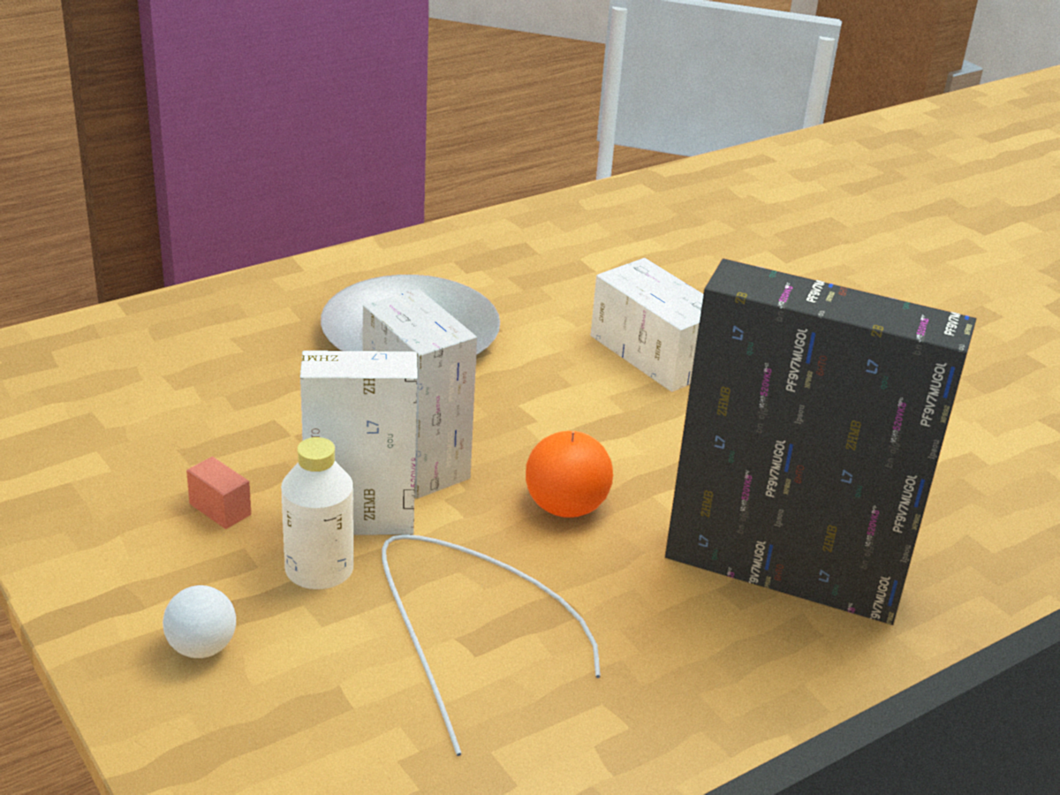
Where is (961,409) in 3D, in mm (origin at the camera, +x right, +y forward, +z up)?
(450, 1538, -12)

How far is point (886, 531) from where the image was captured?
1210mm

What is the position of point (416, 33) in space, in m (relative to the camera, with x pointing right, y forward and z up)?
(-0.236, 3.057, 0.756)

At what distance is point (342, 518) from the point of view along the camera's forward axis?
48.09 inches

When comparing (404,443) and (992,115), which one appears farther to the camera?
(992,115)

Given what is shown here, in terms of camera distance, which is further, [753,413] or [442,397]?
[442,397]

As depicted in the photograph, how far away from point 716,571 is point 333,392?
14.62 inches

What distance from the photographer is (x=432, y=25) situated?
15.893 ft

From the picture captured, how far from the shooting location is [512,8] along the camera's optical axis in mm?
4813

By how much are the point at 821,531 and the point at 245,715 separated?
0.492 meters

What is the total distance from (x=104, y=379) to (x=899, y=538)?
2.612 ft

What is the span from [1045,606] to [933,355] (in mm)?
316

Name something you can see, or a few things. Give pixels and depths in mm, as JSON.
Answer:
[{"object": "box", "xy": [648, 321], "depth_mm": 1523}]

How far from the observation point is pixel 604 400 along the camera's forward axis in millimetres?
1512

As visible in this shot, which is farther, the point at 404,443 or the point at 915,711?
the point at 404,443

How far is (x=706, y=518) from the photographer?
1272 mm

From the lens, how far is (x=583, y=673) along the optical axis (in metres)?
1.189

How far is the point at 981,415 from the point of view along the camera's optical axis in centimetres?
153.1
